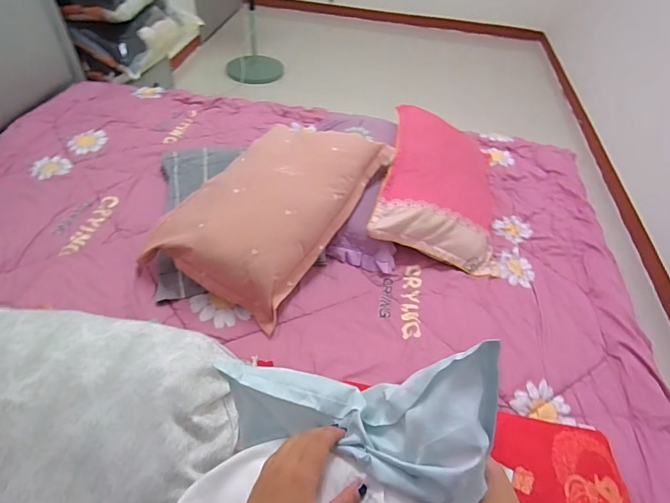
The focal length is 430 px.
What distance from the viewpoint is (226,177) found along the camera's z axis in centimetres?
116.7

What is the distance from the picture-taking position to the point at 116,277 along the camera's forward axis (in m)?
1.091

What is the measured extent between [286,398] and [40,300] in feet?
2.697

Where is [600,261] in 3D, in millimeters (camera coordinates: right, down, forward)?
(753, 28, 1210)

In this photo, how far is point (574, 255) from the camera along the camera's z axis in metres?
1.235

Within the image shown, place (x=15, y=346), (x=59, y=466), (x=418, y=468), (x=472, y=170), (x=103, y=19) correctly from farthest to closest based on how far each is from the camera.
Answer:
(x=103, y=19) → (x=472, y=170) → (x=15, y=346) → (x=59, y=466) → (x=418, y=468)

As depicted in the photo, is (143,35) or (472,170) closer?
(472,170)

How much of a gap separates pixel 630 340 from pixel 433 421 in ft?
2.924

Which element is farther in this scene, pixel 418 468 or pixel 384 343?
pixel 384 343

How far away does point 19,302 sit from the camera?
3.238 feet

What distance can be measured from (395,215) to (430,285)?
0.700 feet

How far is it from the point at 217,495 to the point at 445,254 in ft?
2.919

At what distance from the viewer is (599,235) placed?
1274 mm

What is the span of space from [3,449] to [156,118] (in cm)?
131.5

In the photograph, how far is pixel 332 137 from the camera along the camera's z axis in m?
1.160

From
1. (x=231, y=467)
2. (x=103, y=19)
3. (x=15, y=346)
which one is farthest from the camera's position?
(x=103, y=19)

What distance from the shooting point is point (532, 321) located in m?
1.082

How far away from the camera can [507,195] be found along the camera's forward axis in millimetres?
1449

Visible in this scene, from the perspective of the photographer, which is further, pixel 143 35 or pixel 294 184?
pixel 143 35

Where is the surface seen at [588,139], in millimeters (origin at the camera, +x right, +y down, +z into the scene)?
(1457, -644, 2447)

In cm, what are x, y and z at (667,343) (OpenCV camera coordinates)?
(128.8, 35.5, 165.3)

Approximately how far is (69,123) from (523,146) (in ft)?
5.492

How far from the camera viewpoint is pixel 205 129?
5.302 feet
